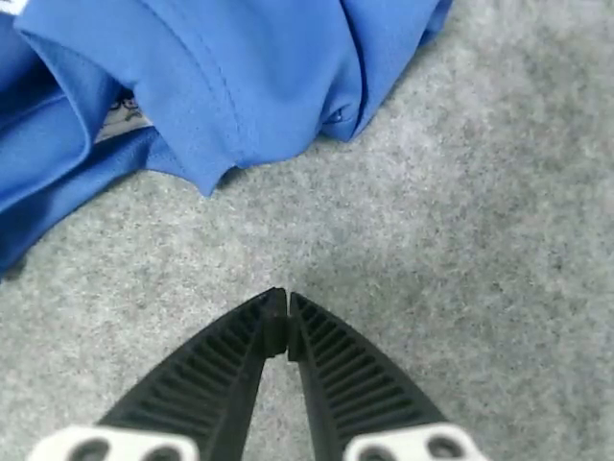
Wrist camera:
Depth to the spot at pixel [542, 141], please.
Maybe 13.8 centimetres.
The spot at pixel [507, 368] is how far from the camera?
Roughly 13.2 centimetres.
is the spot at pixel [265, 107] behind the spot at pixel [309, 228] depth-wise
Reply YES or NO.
NO
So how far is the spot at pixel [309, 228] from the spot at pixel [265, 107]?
Looks like 4.2 centimetres.
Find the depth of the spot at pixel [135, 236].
Close to 14.3 centimetres.
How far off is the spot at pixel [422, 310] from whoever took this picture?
13.5 centimetres.
